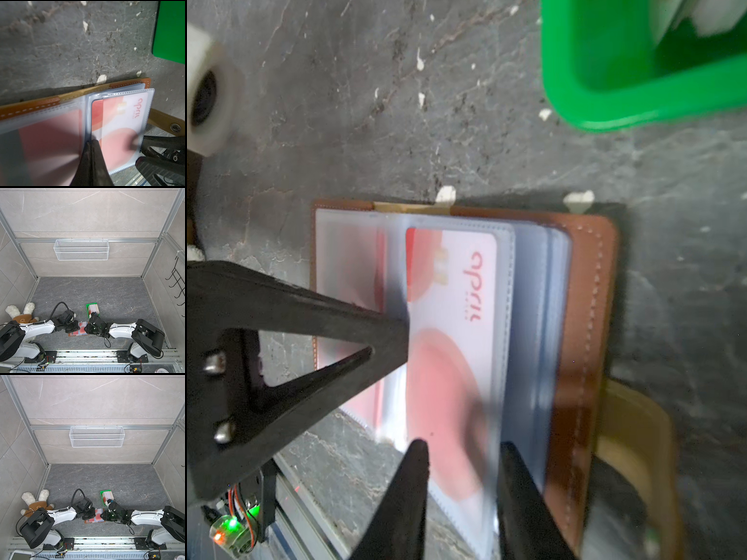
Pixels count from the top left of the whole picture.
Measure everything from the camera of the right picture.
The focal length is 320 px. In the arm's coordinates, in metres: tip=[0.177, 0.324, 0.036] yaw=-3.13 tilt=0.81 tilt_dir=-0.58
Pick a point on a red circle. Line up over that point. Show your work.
Red circle: pixel (440, 391)
Where the gripper would land: (470, 447)
Gap right in the image ≈ -0.017 m
Gap up in the image ≈ 0.011 m
Image right, in the arm's axes = (cos(yaw), sin(yaw)) = (cos(-3.13), sin(-3.13)) = (-1.000, -0.012)
Image up, in the arm's axes = (-sin(yaw), cos(yaw)) = (0.012, -1.000)
Move = gap right · image right + gap up · image up = -0.017 · (-1.000, -0.012) + 0.011 · (0.012, -1.000) = (0.017, -0.011) m
New position = tip + move = (0.177, 0.324) + (0.017, -0.011) = (0.194, 0.313) m
Distance to move = √(0.017² + (-0.011)²) = 0.02025 m
Lined up before the move (within 0.02 m)? 0.02025 ≥ 0.02, so no
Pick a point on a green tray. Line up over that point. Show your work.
Green tray: pixel (621, 105)
Where the gripper would land: (470, 447)
Gap right in the image ≈ 0.046 m
Gap up in the image ≈ 0.075 m
Image right, in the arm's axes = (cos(yaw), sin(yaw)) = (cos(-3.13), sin(-3.13)) = (-1.000, -0.012)
Image up, in the arm's axes = (-sin(yaw), cos(yaw)) = (0.012, -1.000)
Move = gap right · image right + gap up · image up = 0.046 · (-1.000, -0.012) + 0.075 · (0.012, -1.000) = (-0.045, -0.076) m
New position = tip + move = (0.177, 0.324) + (-0.045, -0.076) = (0.132, 0.248) m
Distance to move = √((-0.045)² + (-0.076)²) = 0.088 m
Lined up before the move (within 0.02 m)? 0.088 ≥ 0.02, so no
